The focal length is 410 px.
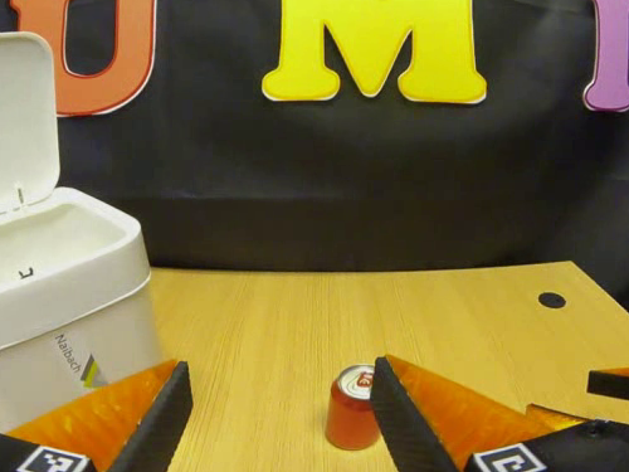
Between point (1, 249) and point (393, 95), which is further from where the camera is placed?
point (393, 95)

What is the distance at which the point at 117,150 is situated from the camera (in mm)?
576

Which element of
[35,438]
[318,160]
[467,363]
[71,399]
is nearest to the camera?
[35,438]

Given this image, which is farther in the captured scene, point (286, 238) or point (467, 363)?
point (286, 238)

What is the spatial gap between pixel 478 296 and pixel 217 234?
459 mm

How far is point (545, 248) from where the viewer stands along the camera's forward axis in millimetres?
705

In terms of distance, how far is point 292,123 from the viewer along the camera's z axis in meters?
0.574

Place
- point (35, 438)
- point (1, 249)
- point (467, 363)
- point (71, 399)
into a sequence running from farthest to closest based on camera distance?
point (467, 363) > point (1, 249) > point (71, 399) > point (35, 438)

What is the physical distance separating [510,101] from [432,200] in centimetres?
22.9

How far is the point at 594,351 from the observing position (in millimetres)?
480

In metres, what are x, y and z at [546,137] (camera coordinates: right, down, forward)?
(0.405, -0.181, 0.595)

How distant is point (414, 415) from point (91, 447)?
0.297 ft

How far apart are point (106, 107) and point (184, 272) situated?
362 mm

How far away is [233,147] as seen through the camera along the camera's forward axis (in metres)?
0.587

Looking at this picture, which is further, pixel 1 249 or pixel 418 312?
pixel 418 312

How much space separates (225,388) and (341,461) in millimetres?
181

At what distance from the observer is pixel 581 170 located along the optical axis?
629 millimetres

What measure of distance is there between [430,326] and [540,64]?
20.09 inches

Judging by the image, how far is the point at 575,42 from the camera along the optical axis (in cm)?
51.3

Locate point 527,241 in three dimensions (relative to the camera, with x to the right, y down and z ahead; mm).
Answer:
(406, 19, 692)

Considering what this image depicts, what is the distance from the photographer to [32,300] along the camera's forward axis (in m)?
0.204

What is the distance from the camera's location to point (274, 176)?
61.0cm

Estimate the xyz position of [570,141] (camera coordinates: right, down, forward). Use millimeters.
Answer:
(464, -179, 601)
